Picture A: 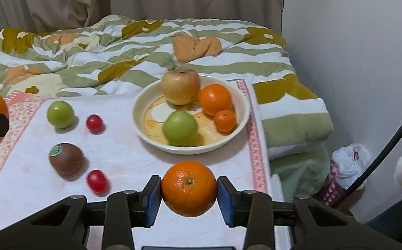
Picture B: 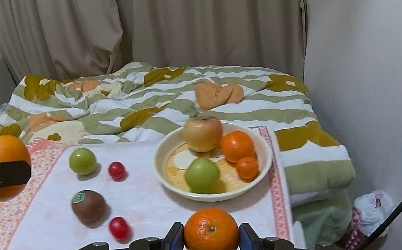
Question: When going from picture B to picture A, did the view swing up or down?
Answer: down

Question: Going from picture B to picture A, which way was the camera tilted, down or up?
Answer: down

